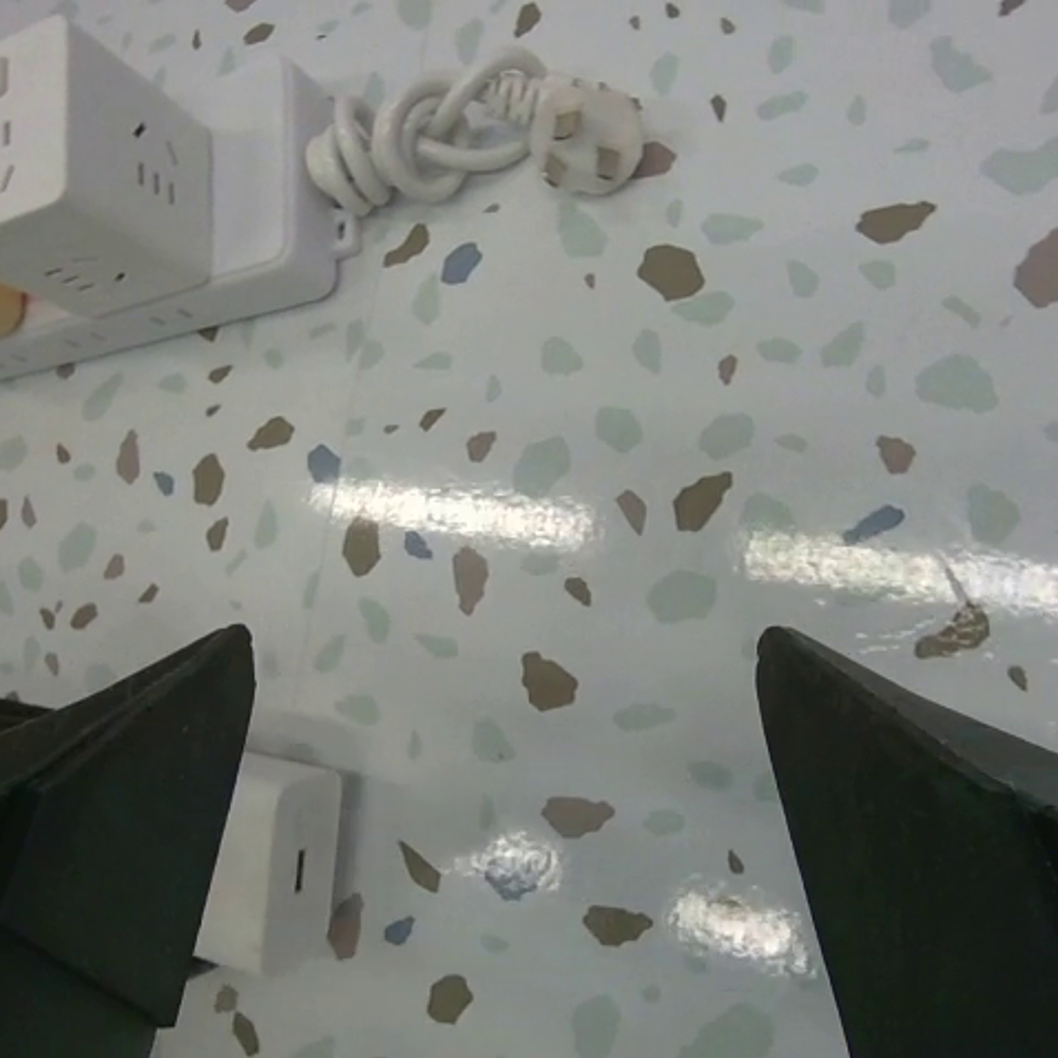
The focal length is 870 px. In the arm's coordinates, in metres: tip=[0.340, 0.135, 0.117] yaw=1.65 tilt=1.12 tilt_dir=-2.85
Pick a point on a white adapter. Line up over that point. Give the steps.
White adapter: at (67, 175)
Where the gripper would land: (654, 676)
Error right in the picture ~ -0.135 m
Error up in the picture ~ 0.133 m
Picture right, in the arm's axes = (cos(yaw), sin(yaw)) = (cos(1.65), sin(1.65)) = (-0.079, 0.997)
Picture up, in the arm's axes = (-sin(yaw), cos(yaw)) = (-0.997, -0.079)
Move = error right * picture right + error up * picture up = -0.135 * (-0.079, 0.997) + 0.133 * (-0.997, -0.079) = (-0.122, -0.145) m
Target = tip + move = (0.340, 0.135) + (-0.122, -0.145) = (0.218, -0.010) m
Length of the move = sqrt((-0.122)**2 + (-0.145)**2) = 0.189 m
Already lined up (within 0.02 m)? 0.189 >= 0.02, so no
